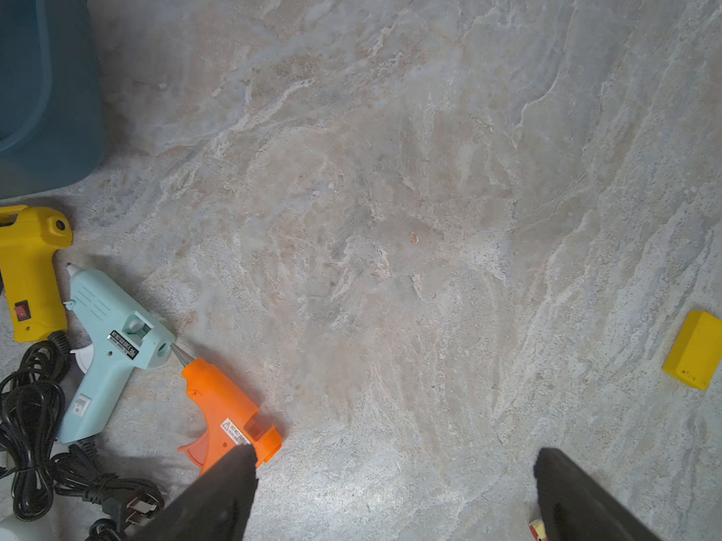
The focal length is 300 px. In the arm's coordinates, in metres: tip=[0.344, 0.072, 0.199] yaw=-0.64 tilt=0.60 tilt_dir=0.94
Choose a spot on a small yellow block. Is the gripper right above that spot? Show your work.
Small yellow block: pixel (699, 348)
Going straight down, the gripper lands at: (396, 375)
Offset right in the image ≈ 0.272 m
Offset up in the image ≈ 0.027 m
Image right, in the arm's axes = (cos(yaw), sin(yaw)) = (cos(-0.64), sin(-0.64)) = (0.802, -0.597)
Image up, in the arm's axes = (-sin(yaw), cos(yaw)) = (0.597, 0.802)
Move = offset right * image right + offset up * image up = 0.272 * (0.802, -0.597) + 0.027 * (0.597, 0.802) = (0.234, -0.141) m
New position = tip + move = (0.344, 0.072) + (0.234, -0.141) = (0.578, -0.069) m
Distance to move = sqrt(0.234^2 + (-0.141)^2) = 0.273 m
Lined up (within 0.02 m)? 0.273 >= 0.02, so no
